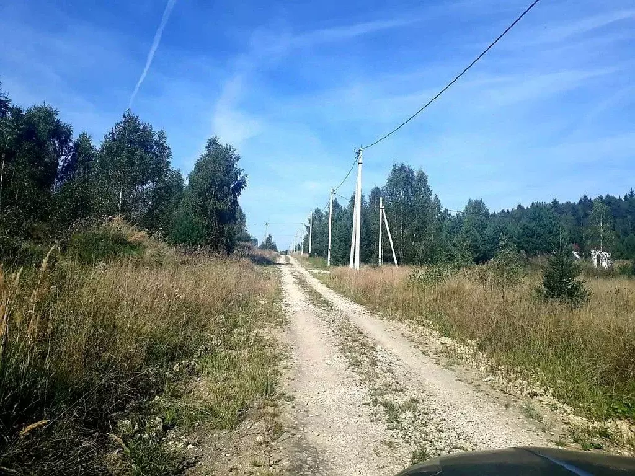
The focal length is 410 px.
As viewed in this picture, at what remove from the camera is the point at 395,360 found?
7531 millimetres

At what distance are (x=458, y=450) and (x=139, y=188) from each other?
29061mm

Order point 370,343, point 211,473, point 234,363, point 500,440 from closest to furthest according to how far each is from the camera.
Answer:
point 211,473 < point 500,440 < point 234,363 < point 370,343

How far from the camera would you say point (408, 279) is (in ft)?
53.3

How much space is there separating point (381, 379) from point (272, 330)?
12.3 ft

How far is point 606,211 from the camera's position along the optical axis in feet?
136

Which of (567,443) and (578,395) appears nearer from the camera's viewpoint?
(567,443)

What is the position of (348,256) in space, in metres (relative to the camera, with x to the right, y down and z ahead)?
(3.17, 1.85, 41.56)

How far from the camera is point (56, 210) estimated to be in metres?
13.5

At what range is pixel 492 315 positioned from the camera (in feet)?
29.2

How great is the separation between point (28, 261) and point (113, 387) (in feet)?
12.8

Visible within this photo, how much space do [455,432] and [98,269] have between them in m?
5.99

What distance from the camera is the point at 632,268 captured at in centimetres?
2702

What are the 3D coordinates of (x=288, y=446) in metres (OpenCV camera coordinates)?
(-0.30, 2.10, 4.14)

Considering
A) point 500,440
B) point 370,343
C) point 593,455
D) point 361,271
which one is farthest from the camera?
point 361,271

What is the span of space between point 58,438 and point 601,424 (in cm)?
572

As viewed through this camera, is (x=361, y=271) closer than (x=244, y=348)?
No

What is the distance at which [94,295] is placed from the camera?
5605 mm

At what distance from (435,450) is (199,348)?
176 inches

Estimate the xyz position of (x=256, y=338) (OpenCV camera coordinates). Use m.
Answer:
(-1.25, 2.06, 8.41)

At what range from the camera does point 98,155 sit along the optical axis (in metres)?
28.5

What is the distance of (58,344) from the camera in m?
4.36

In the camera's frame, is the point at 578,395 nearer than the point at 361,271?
Yes
